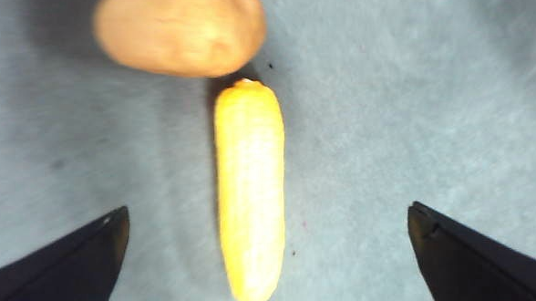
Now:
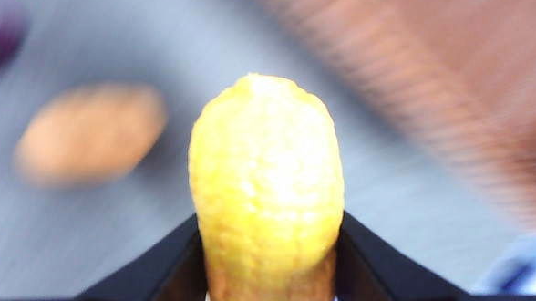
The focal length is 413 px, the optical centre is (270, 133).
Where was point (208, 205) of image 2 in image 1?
moved
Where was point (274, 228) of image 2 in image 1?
moved
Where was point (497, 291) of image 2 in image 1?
on the gripper
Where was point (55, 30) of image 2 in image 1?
out of view
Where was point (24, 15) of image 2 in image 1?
out of view
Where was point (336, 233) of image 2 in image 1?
moved
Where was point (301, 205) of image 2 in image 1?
moved
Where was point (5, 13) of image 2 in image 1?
out of view
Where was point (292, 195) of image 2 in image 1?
moved
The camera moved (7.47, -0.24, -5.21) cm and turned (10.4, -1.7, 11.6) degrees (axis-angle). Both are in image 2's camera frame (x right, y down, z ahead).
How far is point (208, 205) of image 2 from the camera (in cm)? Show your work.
Same point in image 1: it moved, so can't triangulate
Depth by eye: about 11.1 cm
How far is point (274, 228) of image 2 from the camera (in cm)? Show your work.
Same point in image 1: it moved, so can't triangulate
Depth by eye: about 10.8 cm
